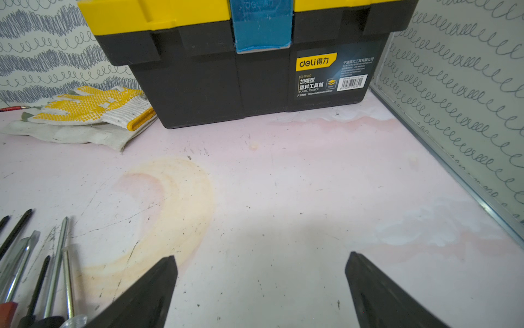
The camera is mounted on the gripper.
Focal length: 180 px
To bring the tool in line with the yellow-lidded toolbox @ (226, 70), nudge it left.
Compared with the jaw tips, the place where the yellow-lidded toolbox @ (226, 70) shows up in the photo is higher.
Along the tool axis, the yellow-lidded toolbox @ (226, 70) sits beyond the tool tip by 20 cm.
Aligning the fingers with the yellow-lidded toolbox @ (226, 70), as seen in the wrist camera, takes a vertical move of 8 cm up.
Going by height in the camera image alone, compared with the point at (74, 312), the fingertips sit higher.
